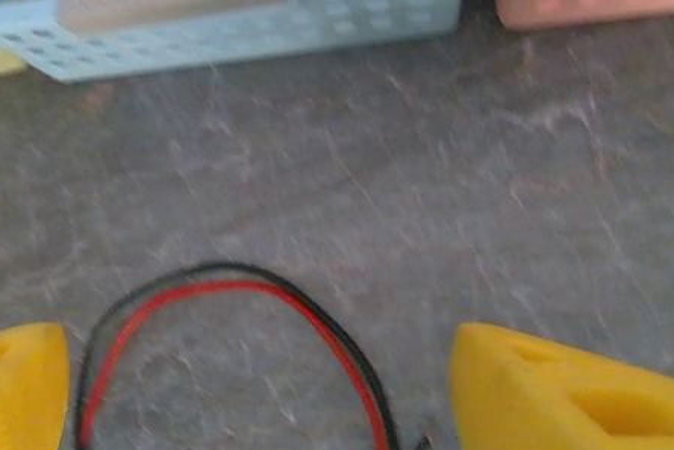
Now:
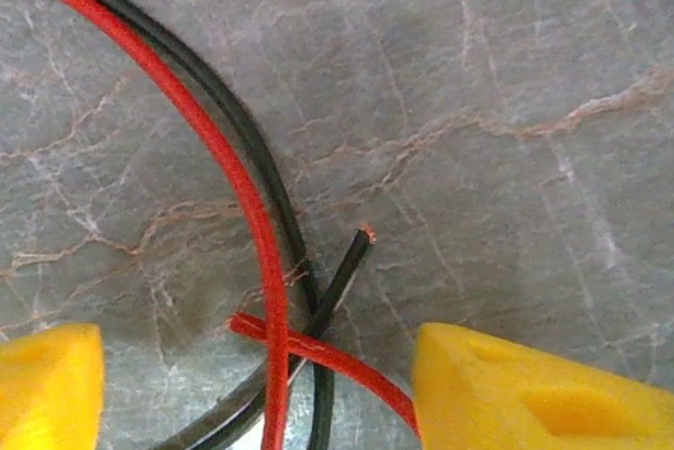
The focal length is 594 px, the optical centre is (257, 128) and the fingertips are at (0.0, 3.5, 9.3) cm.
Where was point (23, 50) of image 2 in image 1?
[269, 325]
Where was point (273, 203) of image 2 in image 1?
[383, 418]
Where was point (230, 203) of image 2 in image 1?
[362, 415]
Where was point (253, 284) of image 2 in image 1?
out of view
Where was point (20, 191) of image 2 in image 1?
[258, 395]
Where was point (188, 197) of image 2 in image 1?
[340, 409]
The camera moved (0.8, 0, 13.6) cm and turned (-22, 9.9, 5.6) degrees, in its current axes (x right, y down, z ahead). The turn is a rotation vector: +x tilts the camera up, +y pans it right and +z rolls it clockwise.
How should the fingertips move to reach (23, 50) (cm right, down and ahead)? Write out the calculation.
Match in image 1: (269, 325)
Lens distortion: small
Corrected for the turn = (269, 325) rotated by (22, -9.9, -5.6) degrees = (174, 94)
Parallax in x = 174 - 23 = 151 px
Pixels from centre = 174 - 257 = -83 px
Depth = (focal length * move right - pixels from centre * move ahead) / parallax = (594 * 0.8 - (-83) * 13.6) / 151 = (475.2 - (-1128.8)) / 151 = 1604 / 151 = 10.6 cm
Right of the camera = (x - centre x) * depth / focal length = (23 - 257) * 10.6 / 594 = -4.2 cm
Down from the camera = (y - centre y) * depth / focal length = (50 - 128) * 10.6 / 594 = -1.4 cm
From the fingertips = (right, down, depth) - fingertips = (-4.2, -1.4, 10.6) - (0.0, 3.5, 9.3) = (-4.2, -4.9, 1.3) cm
Would the fingertips close on that exact spot? no
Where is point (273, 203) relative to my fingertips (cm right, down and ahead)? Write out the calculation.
Match in image 1: (383, 418)
Lens distortion: small
Corrected for the turn = (383, 418) rotated by (22, -9.9, -5.6) degrees = (285, 159)
Parallax in y = 159 - 203 = -44 px
Pixels from centre = 159 - 128 = 31 px
Depth = (focal length * move down - pixels from centre * move ahead) / parallax = (594 * 0 - 31 * 13.6) / (-44) = (0 - 421.6) / (-44) = -421.6 / (-44) = 9.6 cm
Right of the camera = (x - centre x) * depth / focal length = (273 - 257) * 9.6 / 594 = 0.3 cm
Down from the camera = (y - centre y) * depth / focal length = (203 - 128) * 9.6 / 594 = 1.2 cm
From the fingertips = (right, down, depth) - fingertips = (0.3, 1.2, 9.6) - (0.0, 3.5, 9.3) = (0.3, -2.3, 0.3) cm
Would the fingertips close on that exact spot? no
